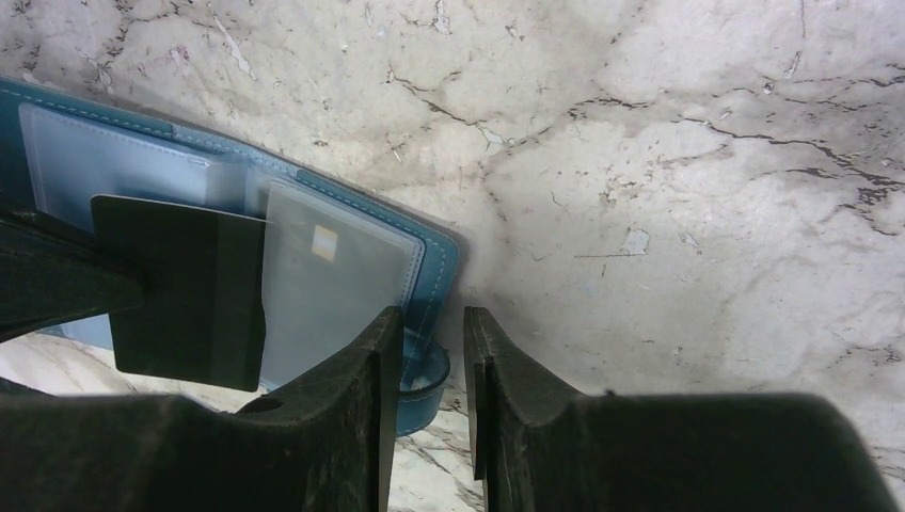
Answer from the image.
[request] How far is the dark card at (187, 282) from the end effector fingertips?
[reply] 87 mm from the fingertips.
